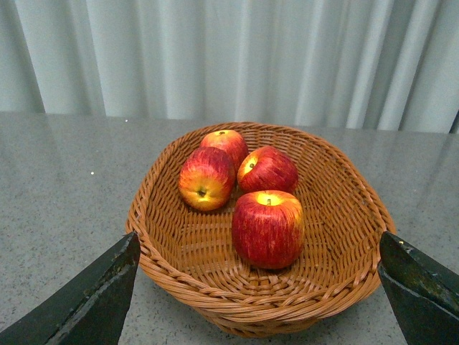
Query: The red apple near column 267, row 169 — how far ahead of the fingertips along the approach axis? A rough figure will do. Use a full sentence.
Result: Along where the gripper points, the separation between its tips and the red apple near column 267, row 169 is 20 cm.
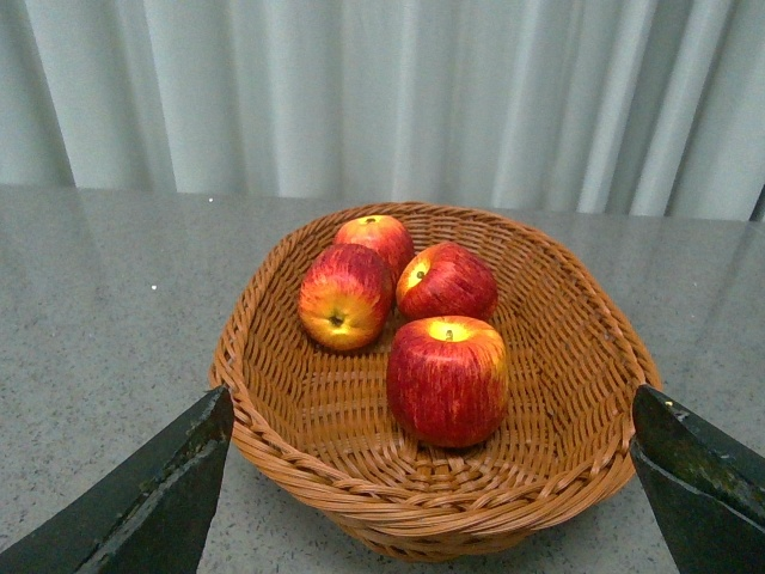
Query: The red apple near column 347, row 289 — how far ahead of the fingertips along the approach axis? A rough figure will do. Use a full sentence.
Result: Along where the gripper points, the separation between its tips and the red apple near column 347, row 289 is 19 cm.
